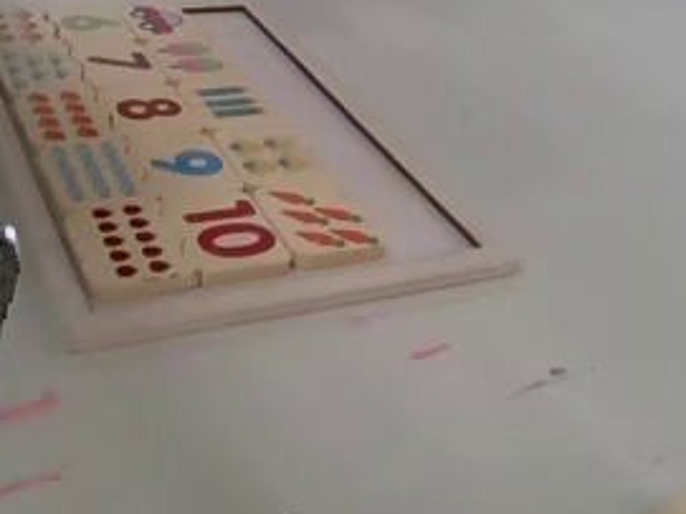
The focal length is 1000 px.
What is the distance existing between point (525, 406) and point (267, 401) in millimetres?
61

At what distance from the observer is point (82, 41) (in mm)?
354

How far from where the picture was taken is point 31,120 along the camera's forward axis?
11.89 inches

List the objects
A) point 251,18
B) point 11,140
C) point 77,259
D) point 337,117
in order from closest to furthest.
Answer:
point 77,259 < point 11,140 < point 337,117 < point 251,18

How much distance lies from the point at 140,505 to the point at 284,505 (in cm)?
2.9

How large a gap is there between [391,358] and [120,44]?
0.585 feet

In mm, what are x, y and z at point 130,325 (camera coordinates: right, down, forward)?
(-51, 16, 235)

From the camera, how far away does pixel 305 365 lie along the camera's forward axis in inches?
9.40

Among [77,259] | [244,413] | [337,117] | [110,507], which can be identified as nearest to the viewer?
[110,507]

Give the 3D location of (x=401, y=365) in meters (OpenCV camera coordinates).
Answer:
(0.014, 0.026, 0.244)

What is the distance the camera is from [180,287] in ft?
0.820

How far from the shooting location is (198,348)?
23.8cm

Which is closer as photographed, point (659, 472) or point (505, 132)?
point (659, 472)

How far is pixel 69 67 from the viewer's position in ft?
1.100

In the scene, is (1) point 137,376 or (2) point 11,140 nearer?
(1) point 137,376

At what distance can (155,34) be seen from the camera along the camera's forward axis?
1.215 ft

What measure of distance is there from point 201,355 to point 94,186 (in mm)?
70

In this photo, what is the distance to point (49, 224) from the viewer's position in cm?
26.5

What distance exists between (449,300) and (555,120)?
0.417 feet

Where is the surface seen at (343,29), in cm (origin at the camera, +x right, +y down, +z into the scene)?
(0.0, -9.5, 41.2)

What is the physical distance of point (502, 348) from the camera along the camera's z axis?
10.08 inches

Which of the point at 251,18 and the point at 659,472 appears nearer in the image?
the point at 659,472

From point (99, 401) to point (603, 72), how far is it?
275mm
